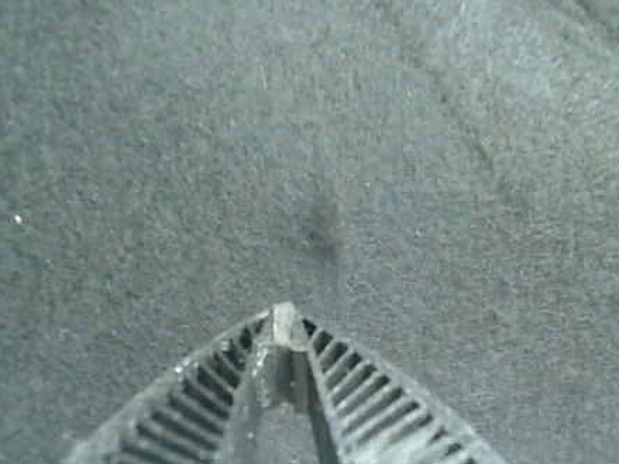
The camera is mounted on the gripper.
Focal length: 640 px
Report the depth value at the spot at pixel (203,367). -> Around 4.2 inches.
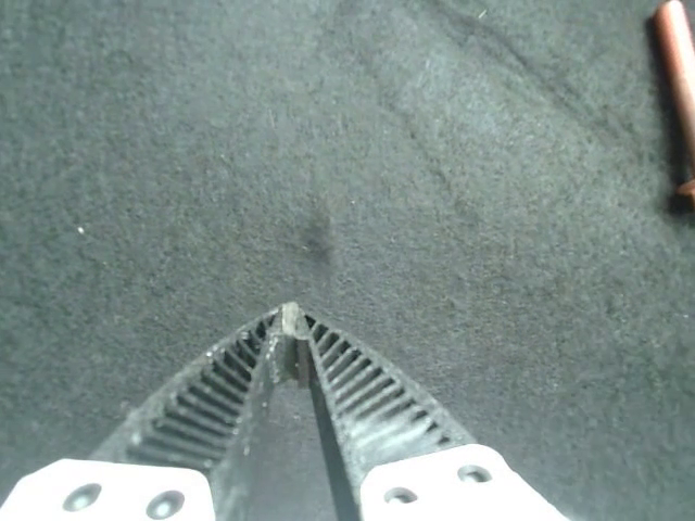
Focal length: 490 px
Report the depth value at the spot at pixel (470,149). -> Around 6.4 inches.
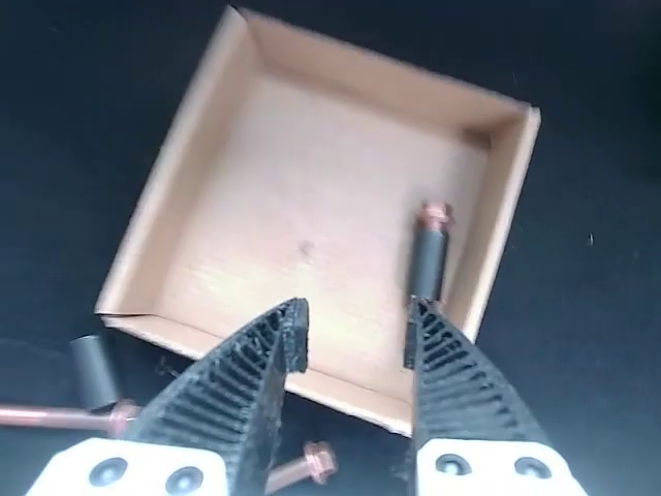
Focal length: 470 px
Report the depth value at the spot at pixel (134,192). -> Around 10.2 inches.
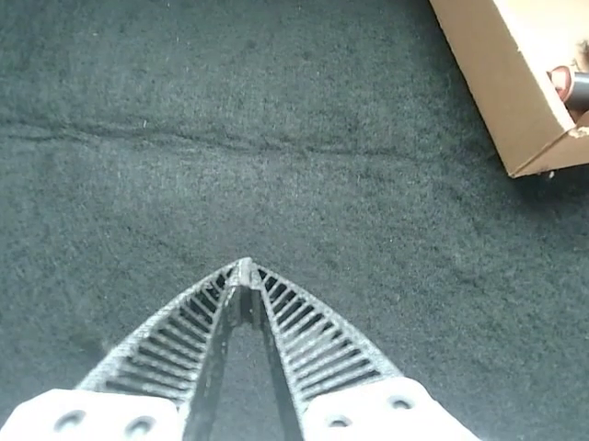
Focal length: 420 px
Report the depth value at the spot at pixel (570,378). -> Around 6.7 inches.
